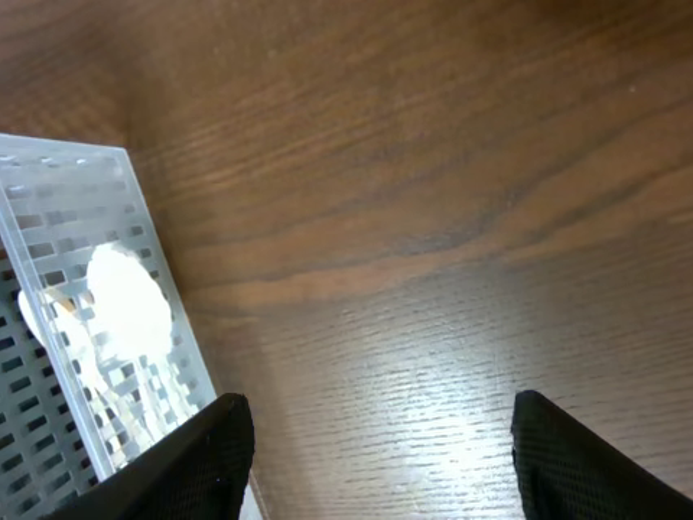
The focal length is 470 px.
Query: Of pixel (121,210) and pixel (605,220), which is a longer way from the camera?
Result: pixel (121,210)
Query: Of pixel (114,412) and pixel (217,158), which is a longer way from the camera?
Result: pixel (217,158)
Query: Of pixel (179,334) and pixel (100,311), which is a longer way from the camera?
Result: pixel (179,334)
